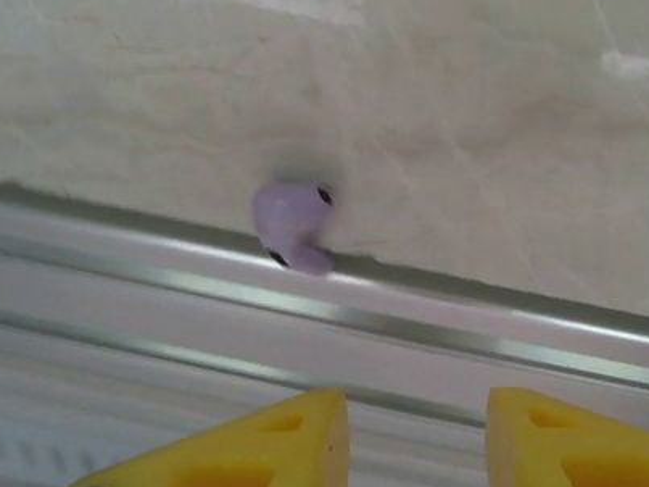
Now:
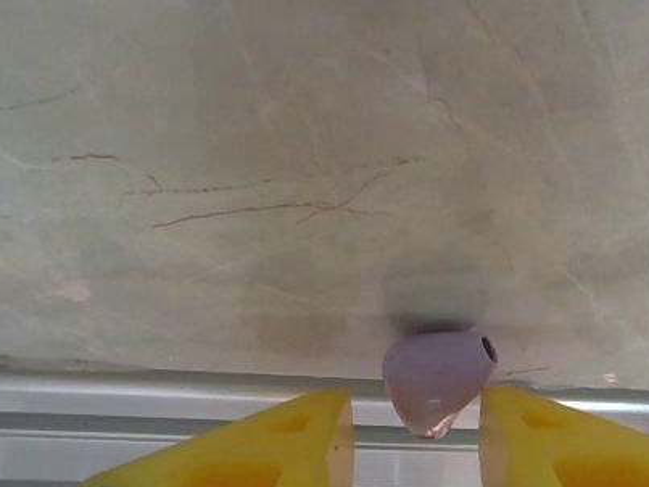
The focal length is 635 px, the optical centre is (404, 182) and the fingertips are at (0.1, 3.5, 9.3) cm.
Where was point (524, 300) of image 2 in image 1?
[352, 166]
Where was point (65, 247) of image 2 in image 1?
[65, 87]
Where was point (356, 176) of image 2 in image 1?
[236, 48]
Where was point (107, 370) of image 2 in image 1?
[82, 200]
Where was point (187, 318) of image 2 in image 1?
[135, 159]
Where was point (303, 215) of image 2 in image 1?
[206, 76]
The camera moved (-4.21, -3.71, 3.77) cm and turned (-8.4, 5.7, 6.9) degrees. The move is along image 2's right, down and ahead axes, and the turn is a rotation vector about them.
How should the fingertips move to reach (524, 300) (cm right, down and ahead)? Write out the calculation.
In image 1: (352, 166)
Lens distortion: small
Without the rotation = (352, 166) rotated by (8.4, -5.7, -6.9) degrees = (279, 82)
Parallax in x = 279 - 524 = -245 px
Pixels from centre = 279 - 404 = -125 px
Depth = (focal length * move right - pixels from centre * move ahead) / parallax = (635 * (-4.21) - (-125) * 3.77) / (-245) = (-2673.35 - (-471.25)) / (-245) = -2202.1 / (-245) = 9.0 cm
Right of the camera = (x - centre x) * depth / focal length = (524 - 404) * 9.0 / 635 = 1.7 cm
Down from the camera = (y - centre y) * depth / focal length = (300 - 182) * 9.0 / 635 = 1.7 cm
Offset = (right, down, depth) - fingertips = (1.7, 1.7, 9.0) - (0.1, 3.5, 9.3) = (1.6, -1.8, -0.3) cm
Between the fingers? maybe
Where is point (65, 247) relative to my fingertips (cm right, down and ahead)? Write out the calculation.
In image 1: (65, 87)
Lens distortion: small
Without the rotation = (65, 87) rotated by (8.4, -5.7, -6.9) degrees = (-49, 30)
Parallax in y = 30 - 247 = -217 px
Pixels from centre = 30 - 182 = -152 px
Depth = (focal length * move down - pixels from centre * move ahead) / parallax = (635 * (-3.71) - (-152) * 3.77) / (-217) = (-2355.85 - (-573.04)) / (-217) = -1782.81 / (-217) = 8.2 cm
Right of the camera = (x - centre x) * depth / focal length = (65 - 404) * 8.2 / 635 = -4.4 cm
Down from the camera = (y - centre y) * depth / focal length = (247 - 182) * 8.2 / 635 = 0.8 cm
Offset = (right, down, depth) - fingertips = (-4.4, 0.8, 8.2) - (0.1, 3.5, 9.3) = (-4.5, -2.7, -1.1) cm
Between the fingers? no
